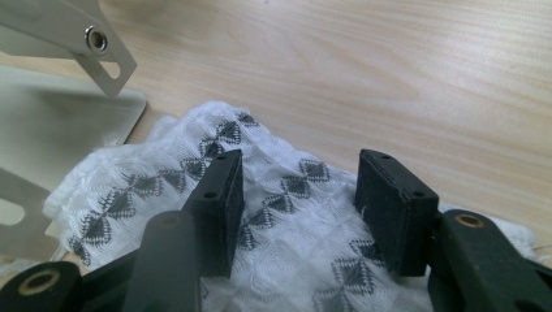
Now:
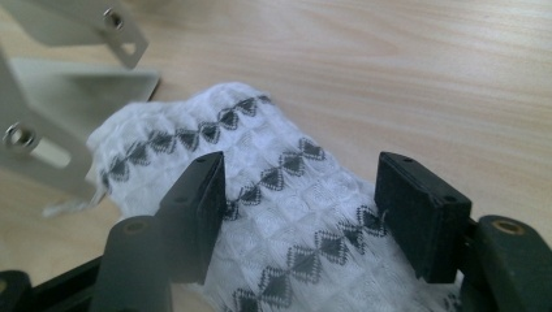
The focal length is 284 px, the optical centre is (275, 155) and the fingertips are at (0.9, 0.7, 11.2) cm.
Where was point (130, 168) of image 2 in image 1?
[112, 224]
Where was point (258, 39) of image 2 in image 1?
[263, 66]
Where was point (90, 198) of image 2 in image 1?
[50, 259]
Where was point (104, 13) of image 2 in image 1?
[86, 31]
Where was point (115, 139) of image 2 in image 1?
[82, 195]
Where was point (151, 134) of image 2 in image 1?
[132, 178]
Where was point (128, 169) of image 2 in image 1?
[108, 226]
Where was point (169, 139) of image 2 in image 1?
[154, 181]
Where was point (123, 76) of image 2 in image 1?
[103, 96]
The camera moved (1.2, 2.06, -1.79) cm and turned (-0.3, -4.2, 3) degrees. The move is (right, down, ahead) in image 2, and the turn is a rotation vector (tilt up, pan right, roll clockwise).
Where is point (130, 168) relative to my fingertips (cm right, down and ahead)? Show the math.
Match in image 1: (112, 224)
Lens distortion: small
Corrected for the turn = (112, 224) rotated by (0.3, 4.2, -3) degrees = (142, 227)
Parallax in y = 227 - 168 = 59 px
Pixels from centre = 227 - 155 = 72 px
Depth = (focal length × move down - pixels from centre × move ahead) / parallax = (284 × 2.06 - 72 × (-1.79)) / 59 = (585.04 - (-128.88)) / 59 = 713.92 / 59 = 12.1 cm
Right of the camera = (x - centre x) × depth / focal length = (130 - 275) × 12.1 / 284 = -6.2 cm
Down from the camera = (y - centre y) × depth / focal length = (168 - 155) × 12.1 / 284 = 0.6 cm
Offset = (right, down, depth) - fingertips = (-6.2, 0.6, 12.1) - (0.9, 0.7, 11.2) = (-7.1, -0.1, 0.9) cm
Would the fingertips close on that exact spot? no
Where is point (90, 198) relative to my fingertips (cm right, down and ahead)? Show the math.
Match in image 1: (50, 259)
Lens distortion: small
Corrected for the turn = (50, 259) rotated by (0.3, 4.2, -3) degrees = (88, 262)
Parallax in y = 262 - 198 = 64 px
Pixels from centre = 262 - 155 = 107 px
Depth = (focal length × move down - pixels from centre × move ahead) / parallax = (284 × 2.06 - 107 × (-1.79)) / 64 = (585.04 - (-191.53)) / 64 = 776.57 / 64 = 12.1 cm
Right of the camera = (x - centre x) × depth / focal length = (90 - 275) × 12.1 / 284 = -7.9 cm
Down from the camera = (y - centre y) × depth / focal length = (198 - 155) × 12.1 / 284 = 1.8 cm
Offset = (right, down, depth) - fingertips = (-7.9, 1.8, 12.1) - (0.9, 0.7, 11.2) = (-8.8, 1.1, 0.9) cm
Would the fingertips close on that exact spot? no
